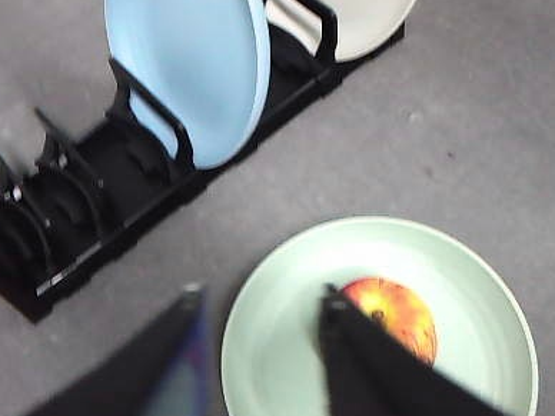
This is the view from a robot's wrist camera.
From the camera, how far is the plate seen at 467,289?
Looks like 46 cm.

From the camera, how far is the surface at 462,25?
Looks like 59 cm.

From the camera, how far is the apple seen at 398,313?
Looks like 41 cm.

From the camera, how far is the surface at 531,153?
Looks like 52 cm.

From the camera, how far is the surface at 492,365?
Looks like 43 cm.

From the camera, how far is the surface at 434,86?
Looks like 56 cm.

